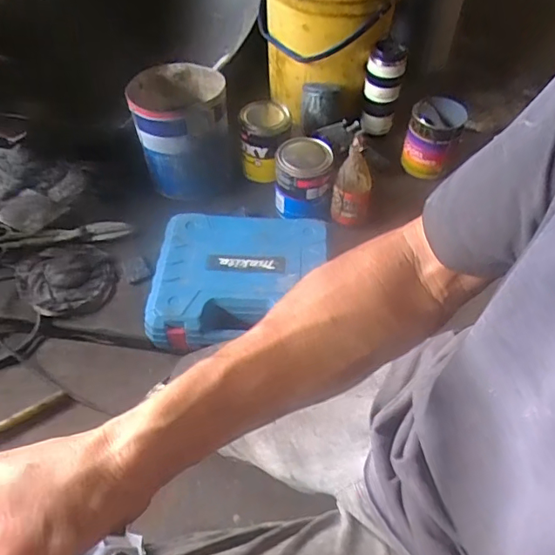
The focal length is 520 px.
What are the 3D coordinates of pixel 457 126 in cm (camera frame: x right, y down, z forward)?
(33.4, -27.9, 95.3)

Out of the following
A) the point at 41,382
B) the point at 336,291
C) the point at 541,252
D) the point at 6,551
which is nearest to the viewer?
the point at 6,551

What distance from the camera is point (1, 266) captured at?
873 millimetres

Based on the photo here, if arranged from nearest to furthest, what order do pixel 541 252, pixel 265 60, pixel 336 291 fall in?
pixel 541 252 < pixel 336 291 < pixel 265 60

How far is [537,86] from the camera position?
133.4 centimetres

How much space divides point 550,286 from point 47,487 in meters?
0.266

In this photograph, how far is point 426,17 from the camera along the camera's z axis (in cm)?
109.7

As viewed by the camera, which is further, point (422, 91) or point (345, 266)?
point (422, 91)

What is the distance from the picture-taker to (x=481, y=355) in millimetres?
331

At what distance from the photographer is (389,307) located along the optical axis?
13.08 inches

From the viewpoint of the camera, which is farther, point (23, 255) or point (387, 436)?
point (23, 255)

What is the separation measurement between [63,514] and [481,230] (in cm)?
26.4

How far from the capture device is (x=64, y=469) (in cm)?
25.0

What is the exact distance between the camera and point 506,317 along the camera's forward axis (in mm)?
298

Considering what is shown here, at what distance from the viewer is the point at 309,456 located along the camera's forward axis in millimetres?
506

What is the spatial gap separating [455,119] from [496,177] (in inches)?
28.98

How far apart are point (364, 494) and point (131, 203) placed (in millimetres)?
704

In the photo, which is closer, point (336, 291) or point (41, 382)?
point (336, 291)

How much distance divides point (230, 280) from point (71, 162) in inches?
18.19

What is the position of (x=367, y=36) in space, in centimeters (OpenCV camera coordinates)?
(16.5, -44.3, 94.4)

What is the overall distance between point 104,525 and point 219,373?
92 mm

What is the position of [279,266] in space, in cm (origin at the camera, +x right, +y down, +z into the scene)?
(0.3, -1.7, 79.5)

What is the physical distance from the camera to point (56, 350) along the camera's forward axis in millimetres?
782
